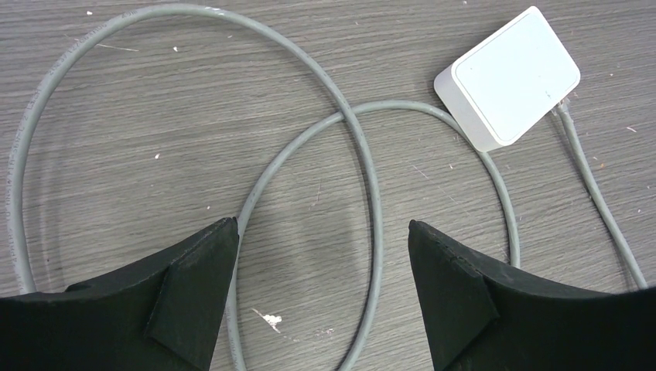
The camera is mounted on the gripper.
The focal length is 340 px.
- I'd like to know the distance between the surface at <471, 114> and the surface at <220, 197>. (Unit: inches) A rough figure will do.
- 7 in
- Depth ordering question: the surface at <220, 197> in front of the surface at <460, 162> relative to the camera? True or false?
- True
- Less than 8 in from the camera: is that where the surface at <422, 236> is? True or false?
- True
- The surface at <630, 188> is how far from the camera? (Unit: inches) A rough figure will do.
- 11 in
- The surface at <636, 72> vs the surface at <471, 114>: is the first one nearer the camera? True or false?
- False
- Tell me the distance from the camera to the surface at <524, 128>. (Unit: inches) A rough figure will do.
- 9 in
